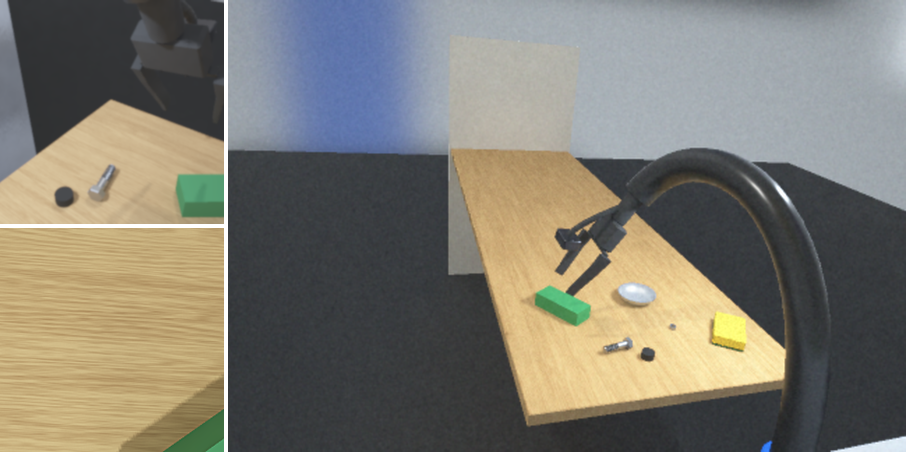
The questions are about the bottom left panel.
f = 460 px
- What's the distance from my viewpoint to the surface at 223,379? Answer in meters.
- About 0.250 m.
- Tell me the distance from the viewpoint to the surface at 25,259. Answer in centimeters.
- It's about 23.7 cm away.
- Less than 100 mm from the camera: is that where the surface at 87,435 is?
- Nope.
